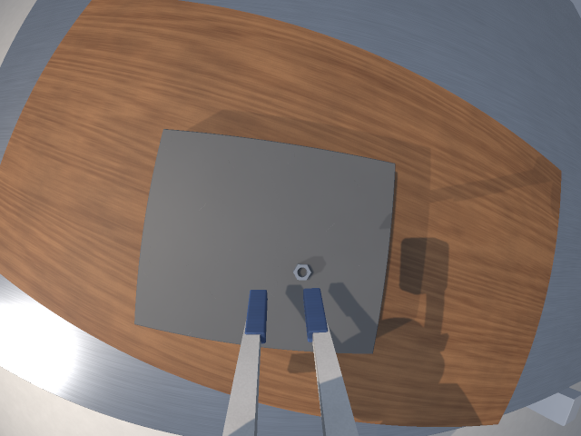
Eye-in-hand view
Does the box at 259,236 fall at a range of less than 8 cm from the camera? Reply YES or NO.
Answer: NO.
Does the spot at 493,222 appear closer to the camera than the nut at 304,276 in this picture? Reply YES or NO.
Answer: NO.
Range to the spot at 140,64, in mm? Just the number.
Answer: 205
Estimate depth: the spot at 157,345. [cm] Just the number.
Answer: 18.7
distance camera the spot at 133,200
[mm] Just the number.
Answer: 195
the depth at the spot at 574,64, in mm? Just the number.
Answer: 279
